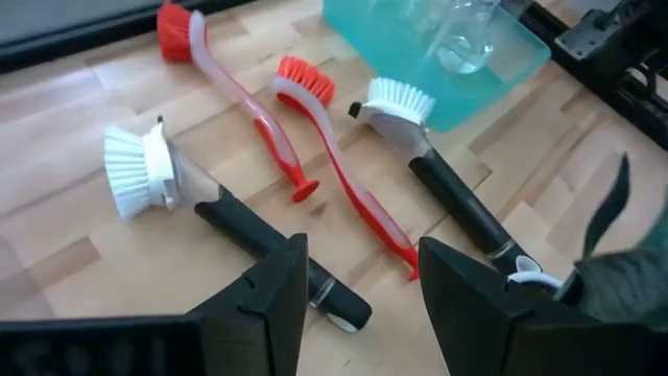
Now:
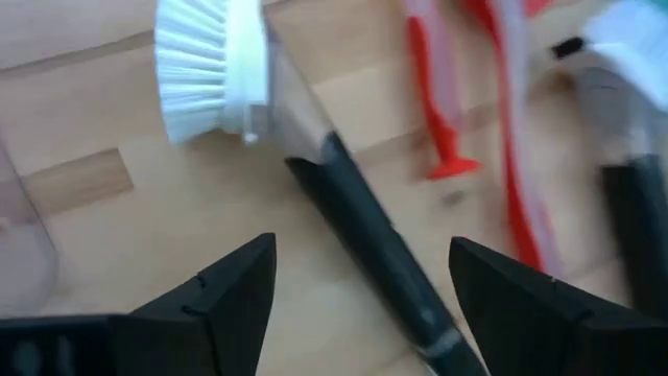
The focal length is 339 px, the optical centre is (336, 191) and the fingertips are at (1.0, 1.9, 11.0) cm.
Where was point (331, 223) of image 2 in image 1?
[239, 244]
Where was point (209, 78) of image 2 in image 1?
[138, 174]
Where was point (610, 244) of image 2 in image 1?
[439, 209]
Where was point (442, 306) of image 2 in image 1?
[319, 267]
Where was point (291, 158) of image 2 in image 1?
[196, 205]
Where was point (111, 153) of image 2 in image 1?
[83, 240]
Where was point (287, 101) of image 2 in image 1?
[186, 173]
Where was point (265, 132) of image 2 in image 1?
[177, 193]
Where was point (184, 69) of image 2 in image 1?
[122, 172]
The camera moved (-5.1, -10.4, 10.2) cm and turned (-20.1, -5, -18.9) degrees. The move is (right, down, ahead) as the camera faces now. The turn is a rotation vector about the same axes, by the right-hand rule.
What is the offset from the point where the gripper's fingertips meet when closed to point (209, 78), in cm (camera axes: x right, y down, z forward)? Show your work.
Same point in image 1: (138, 174)
Lens distortion: small
With the camera's turn undone = (138, 174) rotated by (20.1, 5, 18.9) degrees = (193, -13)
Shift in y = -13 - 78 = -91 px
Pixels from centre = -13 - 191 = -204 px
Depth = (focal length * move down - pixels from centre * move ahead) / shift = (339 * (-10.4) - (-204) * 10.2) / (-91) = (-3525.6 - (-2080.8)) / (-91) = -1444.8 / (-91) = 15.9 cm
Right of the camera = (x - centre x) * depth / focal length = (209 - 336) * 15.9 / 339 = -6.0 cm
Down from the camera = (y - centre y) * depth / focal length = (78 - 191) * 15.9 / 339 = -5.3 cm
Offset = (right, down, depth) - fingertips = (-6.0, -5.3, 15.9) - (1.0, 1.9, 11.0) = (-7.0, -7.2, 4.9) cm
Is that point where the fingertips would close? no
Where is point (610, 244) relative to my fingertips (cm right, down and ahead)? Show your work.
Same point in image 1: (439, 209)
Lens distortion: small
With the camera's turn undone = (439, 209) rotated by (20.1, 5, 18.9) degrees = (483, 128)
Shift in x = 483 - 610 = -127 px
Pixels from centre = 483 - 336 = 147 px
Depth = (focal length * move right - pixels from centre * move ahead) / shift = (339 * (-5.1) - 147 * 10.2) / (-127) = (-1728.9 - 1499.4) / (-127) = -3228.3 / (-127) = 25.4 cm
Right of the camera ≈ 20.8 cm
Down from the camera ≈ 4.1 cm
Offset = (right, down, depth) - fingertips = (20.8, 4.1, 25.4) - (1.0, 1.9, 11.0) = (19.8, 2.2, 14.4) cm
Is that point where the fingertips would close? no
